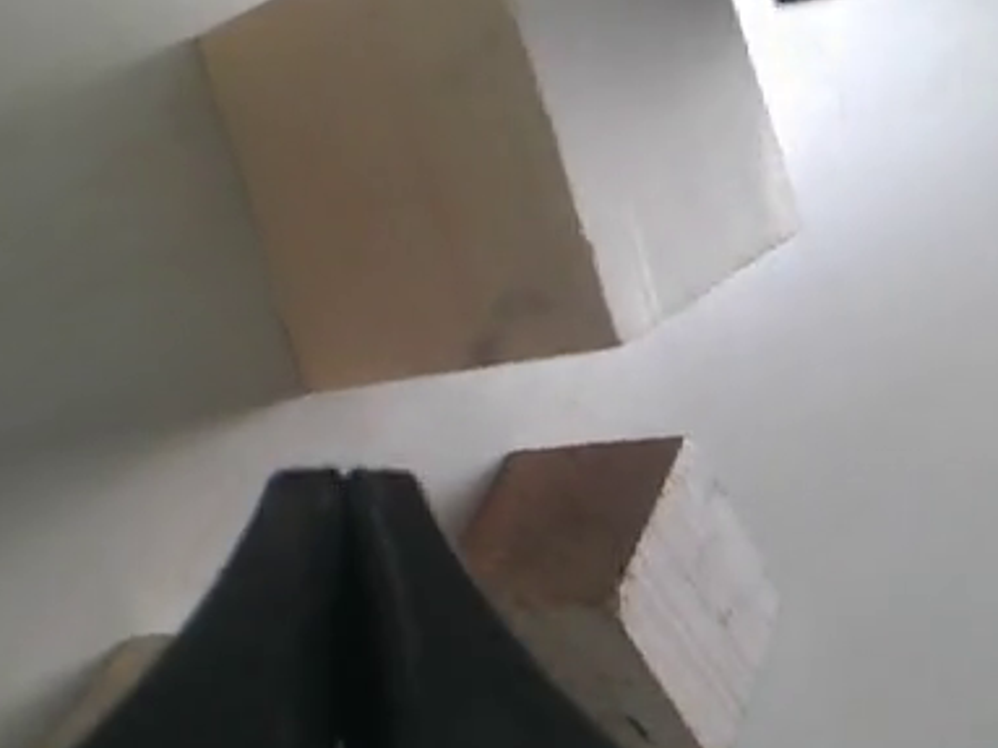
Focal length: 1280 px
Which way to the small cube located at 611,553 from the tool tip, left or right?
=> Right for the small cube located at 611,553.
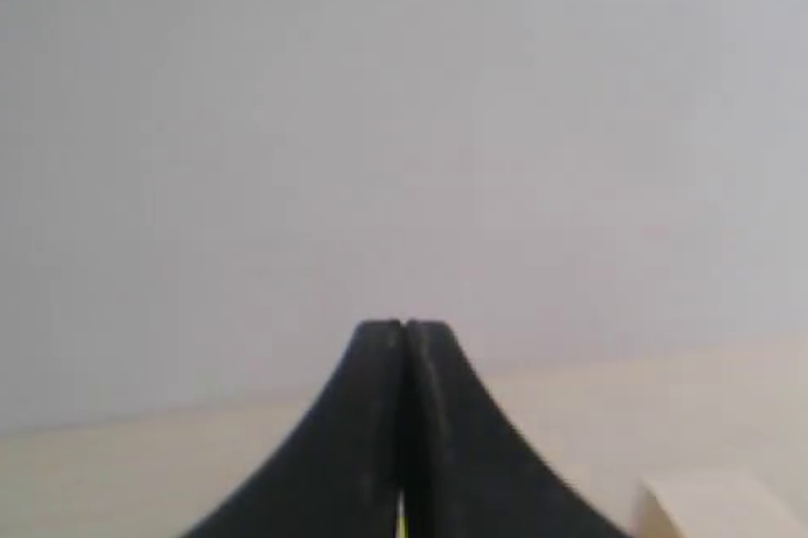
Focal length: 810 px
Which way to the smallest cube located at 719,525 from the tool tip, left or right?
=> Right for the smallest cube located at 719,525.
